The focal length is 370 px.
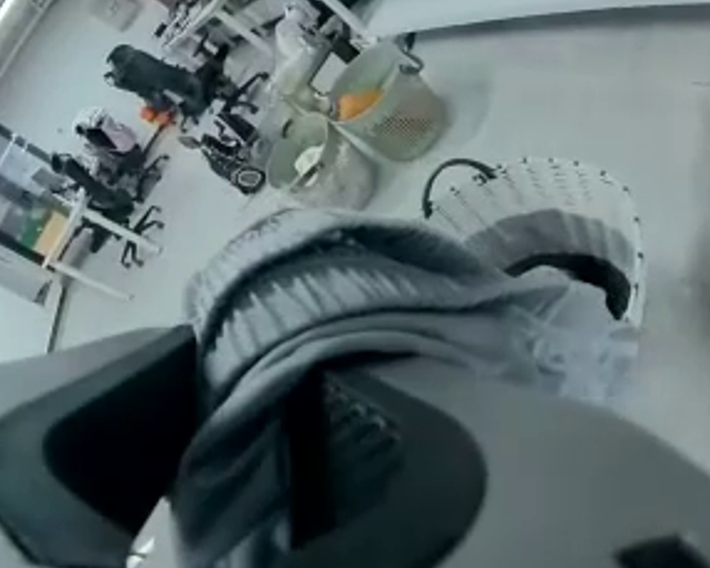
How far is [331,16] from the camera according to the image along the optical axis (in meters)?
2.105

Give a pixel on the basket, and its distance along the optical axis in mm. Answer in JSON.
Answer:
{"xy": [557, 207], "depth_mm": 650}

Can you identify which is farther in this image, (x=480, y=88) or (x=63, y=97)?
(x=63, y=97)

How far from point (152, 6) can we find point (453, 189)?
5595 mm

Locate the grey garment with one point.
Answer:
[351, 313]

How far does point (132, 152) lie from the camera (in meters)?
3.486

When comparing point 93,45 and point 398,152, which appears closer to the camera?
point 398,152

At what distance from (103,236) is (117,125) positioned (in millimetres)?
1529

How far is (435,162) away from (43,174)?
3817mm

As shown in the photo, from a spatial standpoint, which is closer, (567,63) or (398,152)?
(567,63)

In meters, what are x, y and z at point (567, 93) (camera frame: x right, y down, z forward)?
(0.645, -0.487, 0.985)

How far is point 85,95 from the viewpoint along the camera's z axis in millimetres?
3818

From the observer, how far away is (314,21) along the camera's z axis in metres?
1.926

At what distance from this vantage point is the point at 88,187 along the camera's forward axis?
251.5 centimetres

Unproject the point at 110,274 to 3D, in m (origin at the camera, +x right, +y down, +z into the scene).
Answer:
(-2.526, 0.045, 3.496)

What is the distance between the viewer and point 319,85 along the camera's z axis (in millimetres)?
1619

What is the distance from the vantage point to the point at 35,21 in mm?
2868

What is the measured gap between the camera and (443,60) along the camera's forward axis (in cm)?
137.4

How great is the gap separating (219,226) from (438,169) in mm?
1853
